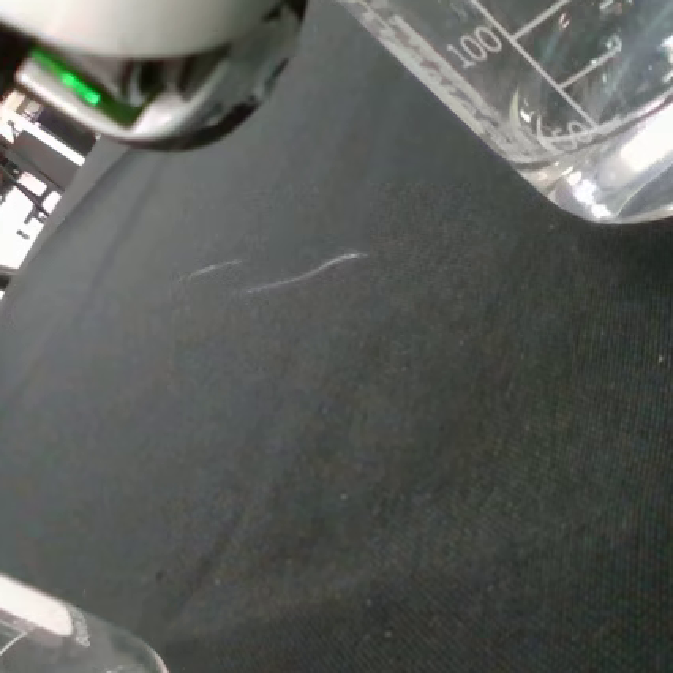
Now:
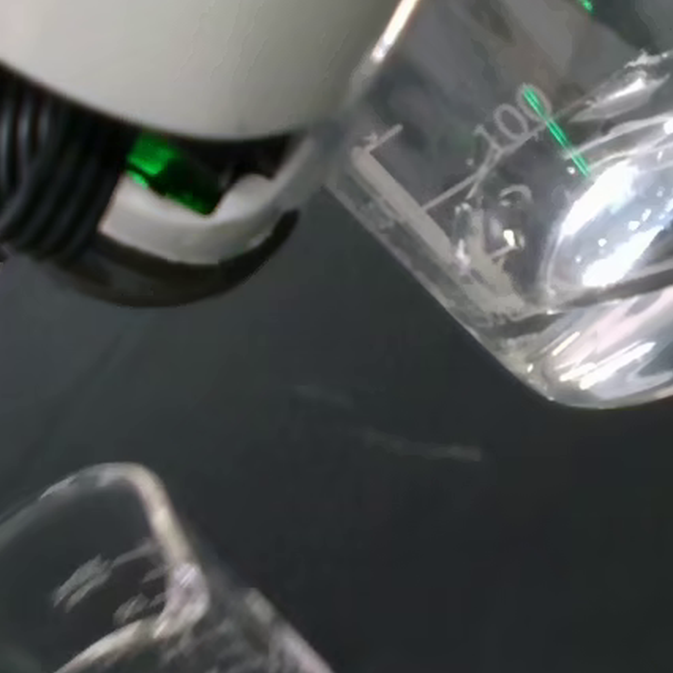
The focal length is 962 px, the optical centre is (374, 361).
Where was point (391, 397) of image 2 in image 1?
[275, 239]
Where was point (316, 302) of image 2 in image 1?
[222, 180]
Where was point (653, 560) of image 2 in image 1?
[553, 283]
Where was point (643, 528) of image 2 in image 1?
[540, 246]
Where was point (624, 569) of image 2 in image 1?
[515, 315]
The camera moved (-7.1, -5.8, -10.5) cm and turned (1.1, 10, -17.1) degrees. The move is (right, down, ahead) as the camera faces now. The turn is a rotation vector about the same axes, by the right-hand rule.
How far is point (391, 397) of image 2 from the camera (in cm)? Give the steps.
Same point in image 1: (275, 239)
Lens distortion: small
Without the rotation = (275, 239) rotated by (-1.1, -10, 17.1) degrees = (143, 204)
Parallax in x = 143 - 391 = -248 px
Pixels from centre = 143 - 374 = -231 px
Depth = (focal length * move right - pixels from centre * move ahead) / parallax = (962 * (-7.1) - (-231) * (-10.5)) / (-248) = (-6830.2 - 2425.5) / (-248) = -9255.7 / (-248) = 37.3 cm
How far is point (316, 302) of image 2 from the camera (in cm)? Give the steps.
Same point in image 1: (222, 180)
Lens distortion: small
Without the rotation = (222, 180) rotated by (-1.1, -10, 17.1) degrees = (107, 129)
Parallax in x = 107 - 316 = -209 px
Pixels from centre = 107 - 374 = -267 px
Depth = (focal length * move right - pixels from centre * move ahead) / parallax = (962 * (-7.1) - (-267) * (-10.5)) / (-209) = (-6830.2 - 2803.5) / (-209) = -9633.7 / (-209) = 46.1 cm
